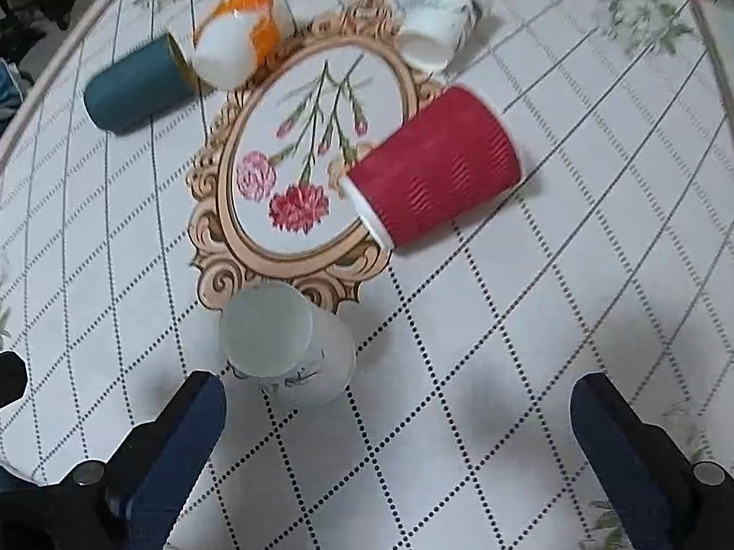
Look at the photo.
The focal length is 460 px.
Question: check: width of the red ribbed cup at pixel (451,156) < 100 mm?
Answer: yes

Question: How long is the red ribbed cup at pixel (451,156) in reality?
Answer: about 11.0 cm

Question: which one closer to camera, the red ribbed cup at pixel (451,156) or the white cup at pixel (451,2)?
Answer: the red ribbed cup

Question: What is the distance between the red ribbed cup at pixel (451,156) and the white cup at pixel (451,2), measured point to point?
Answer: about 18.4 cm

